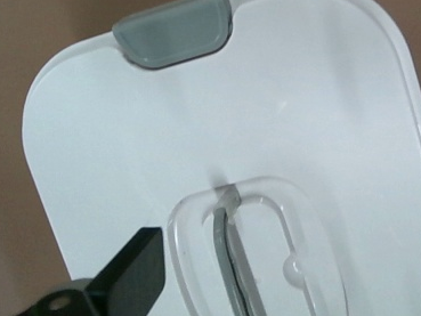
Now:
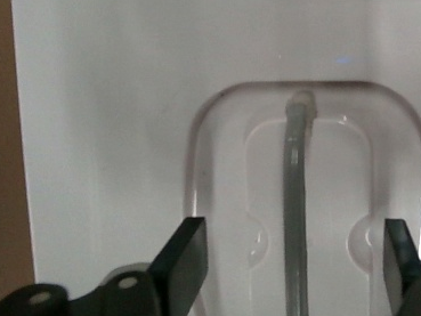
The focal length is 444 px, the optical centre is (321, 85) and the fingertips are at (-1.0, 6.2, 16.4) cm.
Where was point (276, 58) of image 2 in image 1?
[205, 175]
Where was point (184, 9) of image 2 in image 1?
[140, 158]
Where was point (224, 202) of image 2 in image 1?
[200, 266]
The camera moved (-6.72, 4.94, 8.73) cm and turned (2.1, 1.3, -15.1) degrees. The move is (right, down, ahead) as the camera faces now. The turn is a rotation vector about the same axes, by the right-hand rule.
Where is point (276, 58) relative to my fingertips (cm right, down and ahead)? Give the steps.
In image 1: (205, 175)
Lens distortion: small
With the camera's turn undone = (205, 175) rotated by (-2.1, -1.3, 15.1) degrees = (172, 157)
Parallax in x = 172 - 276 = -104 px
Pixels from centre = 172 - 321 = -149 px
Depth = (focal length * move right - pixels from centre * move ahead) / parallax = (444 * (-6.72) - (-149) * 8.73) / (-104) = (-2983.68 - (-1300.77)) / (-104) = -1682.91 / (-104) = 16.2 cm
Right of the camera = (x - centre x) * depth / focal length = (276 - 321) * 16.2 / 444 = -1.6 cm
Down from the camera = (y - centre y) * depth / focal length = (58 - 85) * 16.2 / 444 = -1.0 cm
From the fingertips = (right, down, depth) - fingertips = (-1.6, -1.0, 16.2) - (-1.0, 6.2, 16.4) = (-0.6, -7.2, -0.2) cm
If I closed now, would that point be between the fingertips? no
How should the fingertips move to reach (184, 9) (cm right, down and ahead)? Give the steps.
In image 1: (140, 158)
Lens distortion: small
With the camera's turn undone = (140, 158) rotated by (-2.1, -1.3, 15.1) degrees = (112, 124)
Parallax in y = 124 - 9 = 115 px
Pixels from centre = 124 - 85 = 39 px
Depth = (focal length * move down - pixels from centre * move ahead) / parallax = (444 * 4.94 - 39 * 8.73) / 115 = (2193.36 - 340.47) / 115 = 1852.89 / 115 = 16.1 cm
Right of the camera = (x - centre x) * depth / focal length = (184 - 321) * 16.1 / 444 = -5.0 cm
Down from the camera = (y - centre y) * depth / focal length = (9 - 85) * 16.1 / 444 = -2.8 cm
From the fingertips = (right, down, depth) - fingertips = (-5.0, -2.8, 16.1) - (-1.0, 6.2, 16.4) = (-4.0, -9.0, -0.3) cm
If I closed now, would that point be between the fingertips? no
